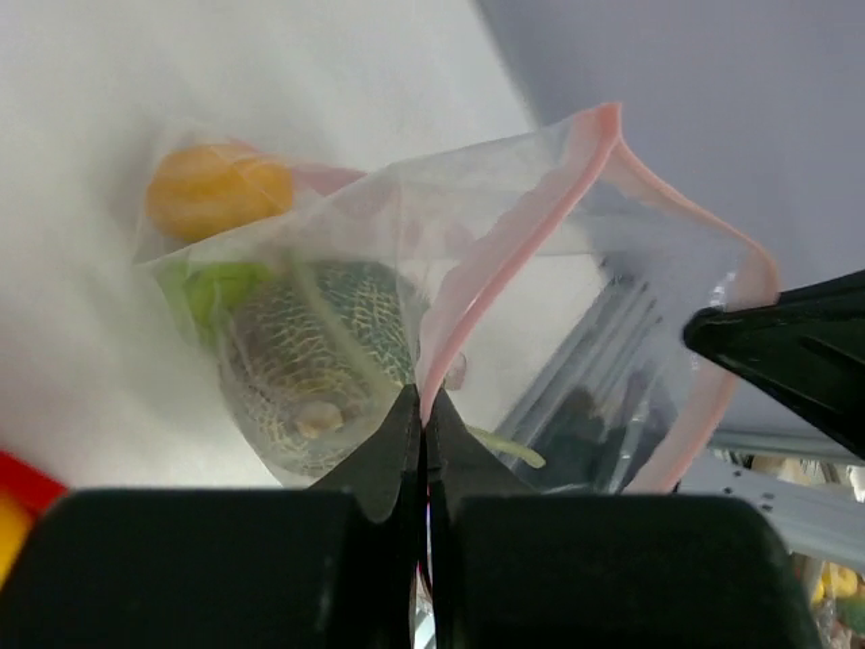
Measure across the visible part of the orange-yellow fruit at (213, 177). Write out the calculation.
Real size ≈ 6.0 cm
Edge pixels: (203, 145), (230, 228)
Size in the image = √((230 - 203)² + (228 - 145)²) = 87 px
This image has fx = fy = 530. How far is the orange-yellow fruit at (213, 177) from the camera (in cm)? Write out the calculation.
Distance = focal length · real size / size in the image = 530 · 6.0 / 87 = 36.6 cm
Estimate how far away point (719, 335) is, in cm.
19.5
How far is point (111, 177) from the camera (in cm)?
32.3
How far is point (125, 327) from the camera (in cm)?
32.5
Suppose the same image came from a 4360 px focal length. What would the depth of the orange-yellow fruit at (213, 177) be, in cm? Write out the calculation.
Distance = focal length · real size / size in the image = 4360 · 6.0 / 87 = 300.7 cm
